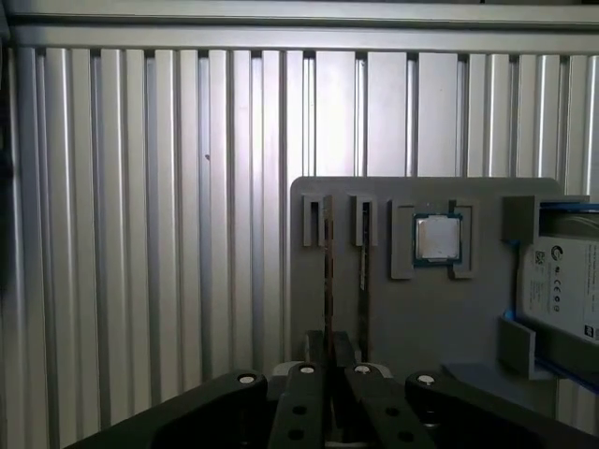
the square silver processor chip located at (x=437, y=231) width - 1.3 inches
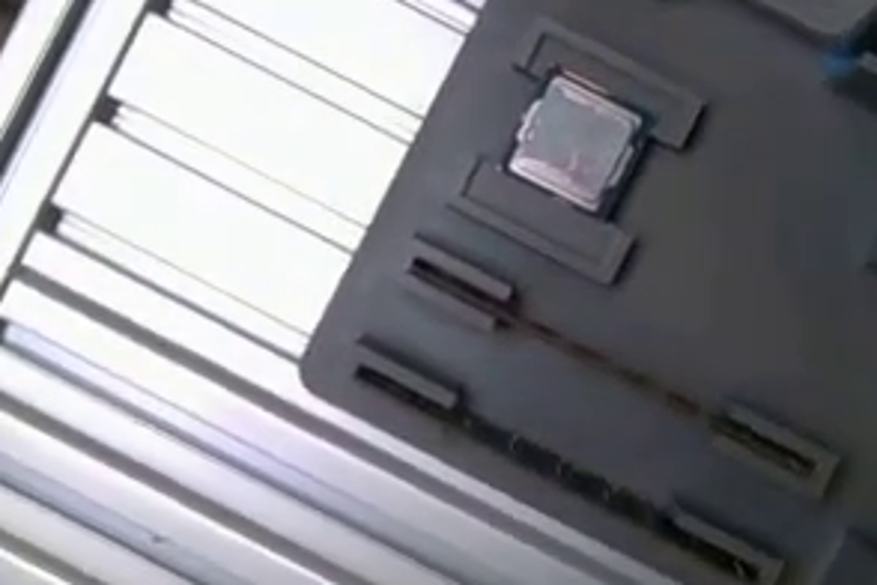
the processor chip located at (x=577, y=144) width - 1.4 inches
